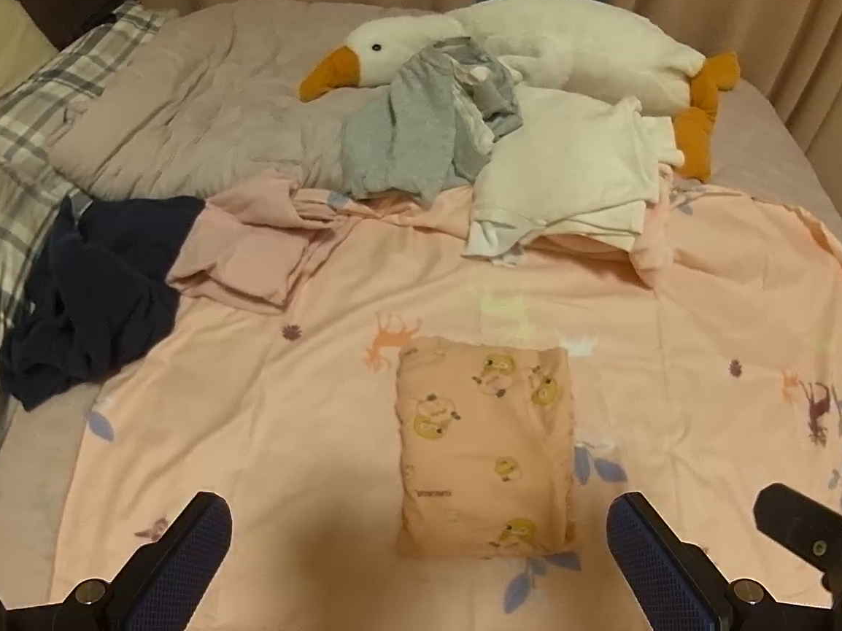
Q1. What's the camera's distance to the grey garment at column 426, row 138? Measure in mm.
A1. 590 millimeters

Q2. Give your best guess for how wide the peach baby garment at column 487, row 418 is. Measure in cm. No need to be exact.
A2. 17 centimeters

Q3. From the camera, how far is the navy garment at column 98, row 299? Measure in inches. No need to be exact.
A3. 17 inches

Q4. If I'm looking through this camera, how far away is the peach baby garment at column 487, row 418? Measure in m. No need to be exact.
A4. 0.44 meters

